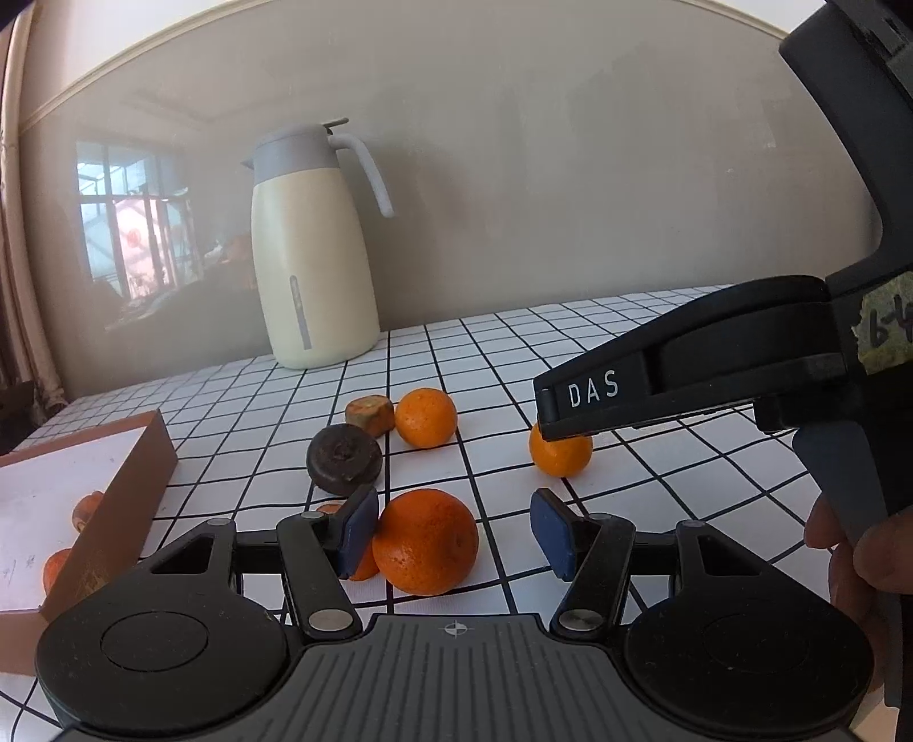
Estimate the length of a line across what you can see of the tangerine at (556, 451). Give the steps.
Physical size ≈ 3.3 cm
Opposite edges: (529, 445), (589, 460)
Size in the image = √((589 - 529)² + (460 - 445)²) = 62 px
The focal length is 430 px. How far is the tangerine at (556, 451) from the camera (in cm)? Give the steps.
Distance = focal length × physical size / size in the image = 430 × 3.3 / 62 = 22.9 cm
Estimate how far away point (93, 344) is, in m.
0.522
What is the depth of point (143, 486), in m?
0.216
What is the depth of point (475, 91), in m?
0.481
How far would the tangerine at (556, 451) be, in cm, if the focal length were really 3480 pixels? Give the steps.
Distance = focal length × physical size / size in the image = 3480 × 3.3 / 62 = 185.2 cm
